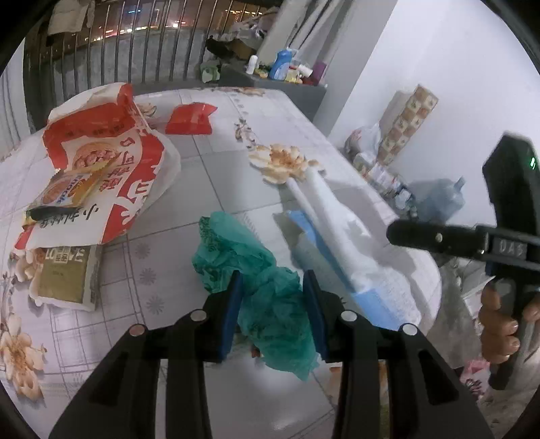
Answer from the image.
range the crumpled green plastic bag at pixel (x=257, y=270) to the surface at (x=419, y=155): 168.5 cm
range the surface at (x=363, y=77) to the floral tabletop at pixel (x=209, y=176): 128.9 cm
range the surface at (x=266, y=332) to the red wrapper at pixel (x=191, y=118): 28.2 cm
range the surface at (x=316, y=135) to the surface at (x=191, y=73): 213.6 cm
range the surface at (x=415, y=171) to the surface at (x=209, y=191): 166.8 cm
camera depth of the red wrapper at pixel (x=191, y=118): 25.2 cm
